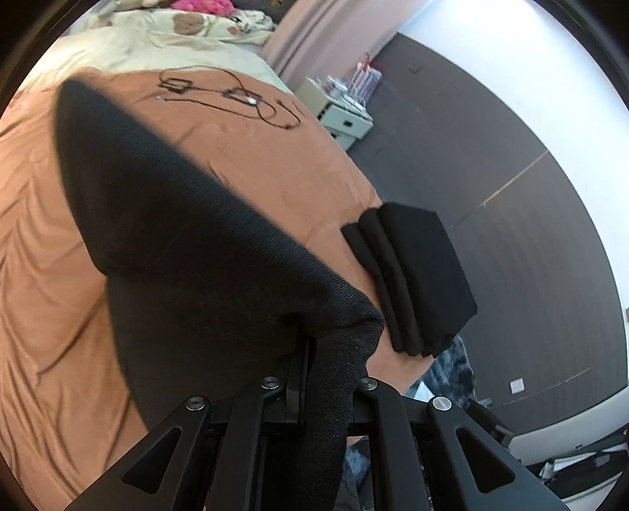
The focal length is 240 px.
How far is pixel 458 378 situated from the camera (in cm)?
108.5

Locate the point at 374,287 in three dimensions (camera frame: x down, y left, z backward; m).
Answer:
(0.028, -0.106, -0.427)

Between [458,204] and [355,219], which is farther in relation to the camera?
[458,204]

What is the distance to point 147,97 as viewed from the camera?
315 millimetres

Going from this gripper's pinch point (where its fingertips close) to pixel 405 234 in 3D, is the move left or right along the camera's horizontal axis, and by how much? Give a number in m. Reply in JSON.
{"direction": "right", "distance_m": 0.159}

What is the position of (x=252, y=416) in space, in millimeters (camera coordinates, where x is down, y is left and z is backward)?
(43, 19, -62)

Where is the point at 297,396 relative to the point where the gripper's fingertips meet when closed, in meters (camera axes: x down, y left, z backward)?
(0.008, 0.006, 0.056)

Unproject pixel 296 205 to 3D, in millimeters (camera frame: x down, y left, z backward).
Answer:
(-116, 33, -412)

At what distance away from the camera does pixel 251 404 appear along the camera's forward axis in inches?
2.64

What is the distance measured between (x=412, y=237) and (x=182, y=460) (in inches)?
17.52

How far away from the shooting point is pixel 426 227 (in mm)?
465

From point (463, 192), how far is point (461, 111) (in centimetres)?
44.9

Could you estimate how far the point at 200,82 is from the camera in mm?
440

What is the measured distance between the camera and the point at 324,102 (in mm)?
1037

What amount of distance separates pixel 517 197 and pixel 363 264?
985 millimetres

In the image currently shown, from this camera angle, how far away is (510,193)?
818 millimetres

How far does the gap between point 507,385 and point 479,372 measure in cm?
20.8

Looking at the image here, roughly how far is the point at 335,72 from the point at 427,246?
4.186ft

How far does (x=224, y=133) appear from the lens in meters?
0.387

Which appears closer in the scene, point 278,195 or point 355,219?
point 278,195

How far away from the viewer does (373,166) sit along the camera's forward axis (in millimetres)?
1332

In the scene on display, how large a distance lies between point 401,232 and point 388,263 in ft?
0.205

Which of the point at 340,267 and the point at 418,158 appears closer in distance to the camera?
the point at 340,267

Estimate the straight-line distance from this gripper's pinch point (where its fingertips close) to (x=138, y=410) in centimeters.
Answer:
18.9

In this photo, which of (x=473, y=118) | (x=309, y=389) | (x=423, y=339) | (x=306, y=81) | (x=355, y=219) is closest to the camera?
(x=309, y=389)

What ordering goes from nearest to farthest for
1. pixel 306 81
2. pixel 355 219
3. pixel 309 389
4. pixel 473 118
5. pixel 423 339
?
pixel 309 389 → pixel 423 339 → pixel 355 219 → pixel 473 118 → pixel 306 81

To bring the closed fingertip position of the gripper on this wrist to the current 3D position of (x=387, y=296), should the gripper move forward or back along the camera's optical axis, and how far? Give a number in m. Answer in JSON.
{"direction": "forward", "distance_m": 0.272}
